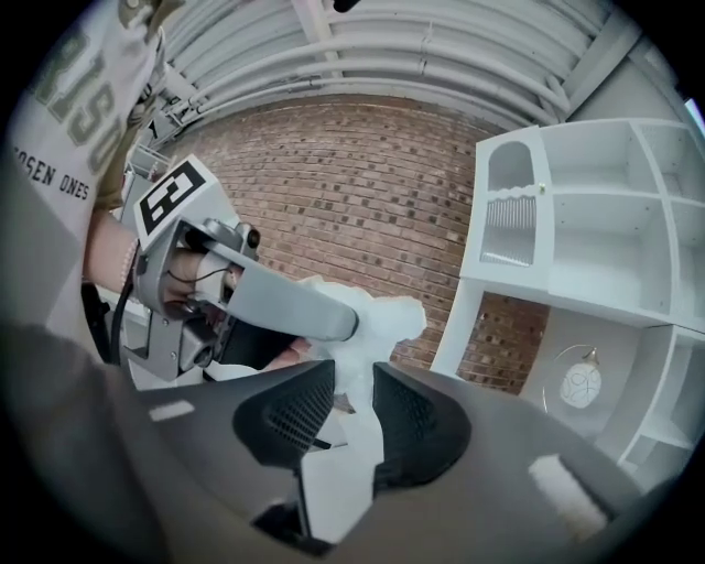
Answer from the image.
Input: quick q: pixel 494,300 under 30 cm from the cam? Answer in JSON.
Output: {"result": false}
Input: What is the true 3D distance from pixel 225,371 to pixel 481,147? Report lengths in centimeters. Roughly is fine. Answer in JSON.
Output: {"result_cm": 203}
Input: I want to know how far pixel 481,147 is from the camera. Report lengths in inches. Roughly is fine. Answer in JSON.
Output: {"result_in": 20}
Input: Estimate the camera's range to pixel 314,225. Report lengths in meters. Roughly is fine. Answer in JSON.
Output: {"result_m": 0.88}
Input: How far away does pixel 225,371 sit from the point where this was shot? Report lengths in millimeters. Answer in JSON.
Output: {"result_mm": 955}
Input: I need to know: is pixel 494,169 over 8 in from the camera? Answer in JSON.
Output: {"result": true}
